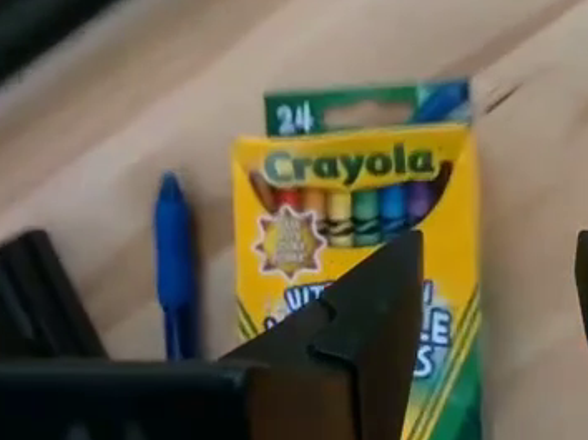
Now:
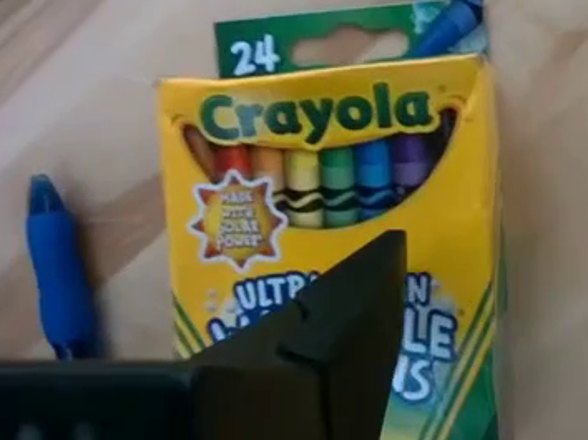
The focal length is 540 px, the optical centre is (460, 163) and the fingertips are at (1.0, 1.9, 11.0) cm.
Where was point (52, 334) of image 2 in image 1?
[163, 299]
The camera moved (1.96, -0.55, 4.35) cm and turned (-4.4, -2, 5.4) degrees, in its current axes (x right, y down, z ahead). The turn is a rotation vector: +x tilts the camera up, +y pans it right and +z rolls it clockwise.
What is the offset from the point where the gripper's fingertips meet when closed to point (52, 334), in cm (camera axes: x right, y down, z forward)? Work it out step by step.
In image 1: (163, 299)
Lens distortion: small
Without the rotation = (163, 299) rotated by (4.4, 2, -5.4) degrees = (204, 279)
Disparity in x = 204 - 52 = 152 px
Pixels from centre = 204 - 460 = -256 px
Depth = (focal length * move right - pixels from centre * move ahead) / disparity = (540 * 1.96 - (-256) * 4.35) / 152 = (1058.4 - (-1113.6)) / 152 = 2172 / 152 = 14.3 cm
Right of the camera ~ -11.0 cm
Down from the camera ~ 4.6 cm
From the fingertips = (right, down, depth) - fingertips = (-11.0, 4.6, 14.3) - (1.0, 1.9, 11.0) = (-12.0, 2.7, 3.3) cm
Is that point where the fingertips would close? no
